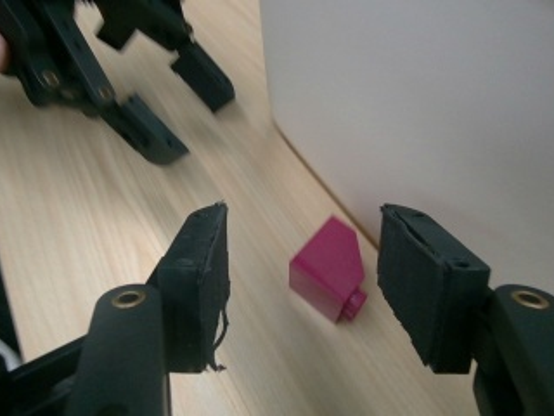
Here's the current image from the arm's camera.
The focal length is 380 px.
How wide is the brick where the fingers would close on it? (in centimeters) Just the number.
3.3
